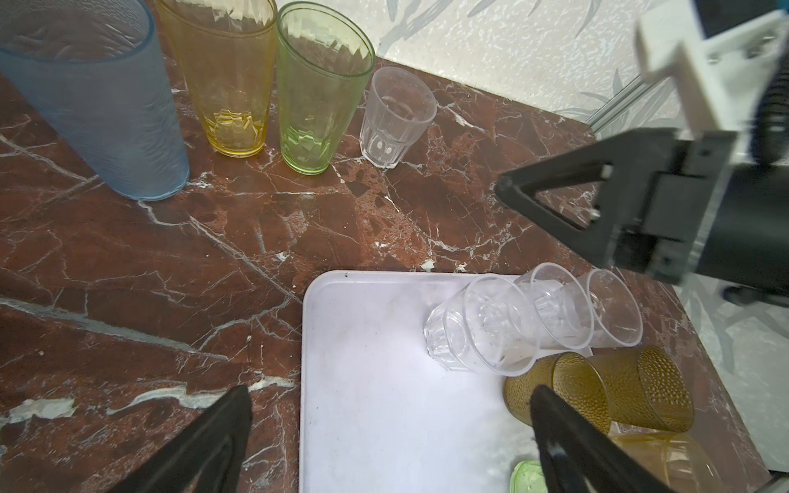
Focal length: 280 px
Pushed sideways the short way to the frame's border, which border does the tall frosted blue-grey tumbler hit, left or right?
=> Left.
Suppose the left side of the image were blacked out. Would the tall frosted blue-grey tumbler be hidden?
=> Yes.
